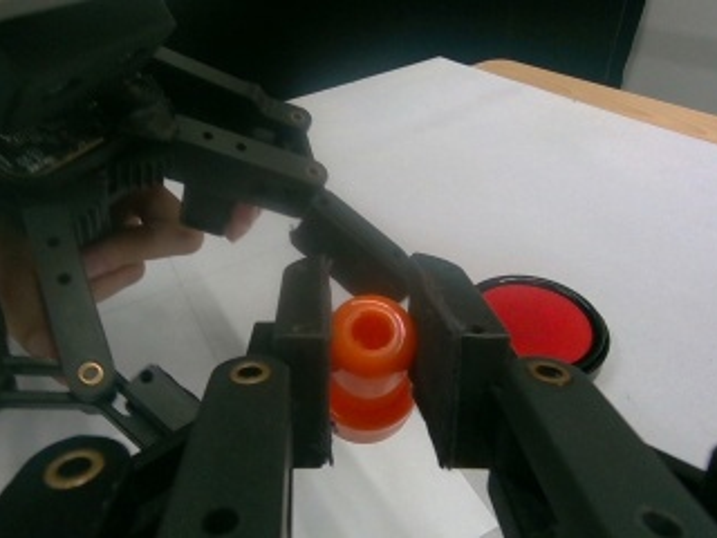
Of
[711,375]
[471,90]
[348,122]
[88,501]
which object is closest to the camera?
[88,501]

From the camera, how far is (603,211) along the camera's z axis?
32.0cm

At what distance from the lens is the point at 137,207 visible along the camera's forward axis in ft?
0.581

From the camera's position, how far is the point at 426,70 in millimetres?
557

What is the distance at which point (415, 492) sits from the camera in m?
0.185

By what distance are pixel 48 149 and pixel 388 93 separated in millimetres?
440

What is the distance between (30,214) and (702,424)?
0.798ft

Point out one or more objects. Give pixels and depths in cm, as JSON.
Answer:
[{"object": "orange stamp", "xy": [368, 337], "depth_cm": 9.6}]

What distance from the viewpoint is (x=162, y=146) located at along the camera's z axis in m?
0.133

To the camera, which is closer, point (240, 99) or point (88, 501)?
point (88, 501)

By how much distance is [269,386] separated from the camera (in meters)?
0.064

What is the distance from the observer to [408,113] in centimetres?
46.9

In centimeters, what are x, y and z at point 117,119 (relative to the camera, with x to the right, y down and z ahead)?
(-6.4, -3.9, 12.4)

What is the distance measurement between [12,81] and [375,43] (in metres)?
0.755

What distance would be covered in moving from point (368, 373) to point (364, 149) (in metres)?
0.346

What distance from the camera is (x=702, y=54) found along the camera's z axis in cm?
139.7

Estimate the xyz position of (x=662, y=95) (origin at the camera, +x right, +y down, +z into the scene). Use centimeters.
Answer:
(91.7, -52.7, 152.9)

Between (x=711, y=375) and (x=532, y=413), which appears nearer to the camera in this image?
(x=532, y=413)
